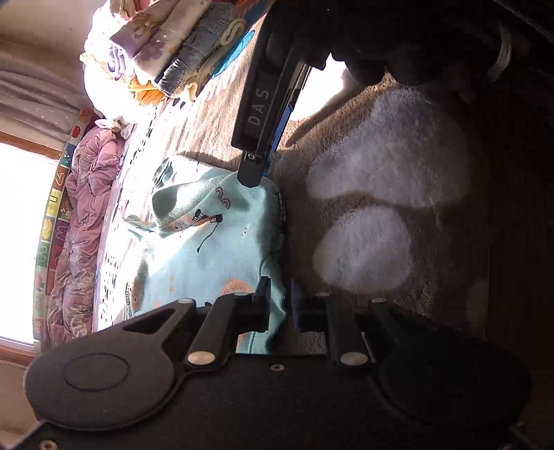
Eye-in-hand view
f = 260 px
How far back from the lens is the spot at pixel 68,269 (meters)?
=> 1.139
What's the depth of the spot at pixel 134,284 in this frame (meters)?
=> 0.379
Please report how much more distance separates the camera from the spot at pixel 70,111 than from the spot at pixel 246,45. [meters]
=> 0.881
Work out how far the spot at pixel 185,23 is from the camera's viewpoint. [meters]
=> 0.354
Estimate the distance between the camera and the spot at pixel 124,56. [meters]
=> 0.362
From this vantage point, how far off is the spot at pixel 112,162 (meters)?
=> 1.150
